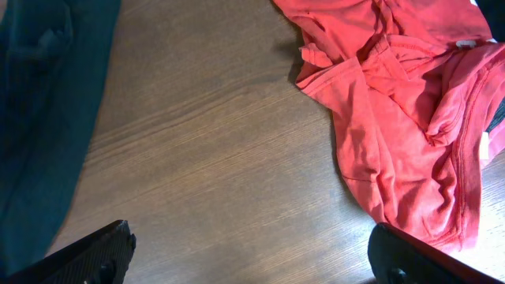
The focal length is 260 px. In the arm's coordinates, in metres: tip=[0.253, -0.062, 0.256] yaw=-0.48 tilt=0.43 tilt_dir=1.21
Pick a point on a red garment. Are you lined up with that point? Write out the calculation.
Red garment: pixel (409, 87)
Going straight down, the gripper lands at: (261, 165)
Gap right in the image: about 0.183 m
Gap up in the image: about 0.102 m
Image right, in the arm's axes = (cos(yaw), sin(yaw)) = (cos(-0.48), sin(-0.48)) = (0.887, -0.462)
Image up, in the arm's axes = (-sin(yaw), cos(yaw)) = (0.462, 0.887)
Move = gap right * image right + gap up * image up = 0.183 * (0.887, -0.462) + 0.102 * (0.462, 0.887) = (0.209, 0.006) m
Target = tip + move = (0.253, -0.062) + (0.209, 0.006) = (0.462, -0.056) m
Length of the move = sqrt(0.209^2 + 0.006^2) = 0.209 m
Lined up (within 0.02 m)? 0.209 >= 0.02, so no
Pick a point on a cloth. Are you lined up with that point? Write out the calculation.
Cloth: pixel (55, 31)
Going straight down, the gripper lands at: (261, 165)
Gap right in the image: about -0.291 m
Gap up in the image: about 0.187 m
Image right, in the arm's axes = (cos(yaw), sin(yaw)) = (cos(-0.48), sin(-0.48)) = (0.887, -0.462)
Image up, in the arm's axes = (-sin(yaw), cos(yaw)) = (0.462, 0.887)
Move = gap right * image right + gap up * image up = -0.291 * (0.887, -0.462) + 0.187 * (0.462, 0.887) = (-0.172, 0.300) m
Target = tip + move = (0.253, -0.062) + (-0.172, 0.300) = (0.081, 0.238) m
Length of the move = sqrt((-0.172)^2 + 0.300^2) = 0.346 m
Lined up (within 0.02 m)? 0.346 >= 0.02, so no
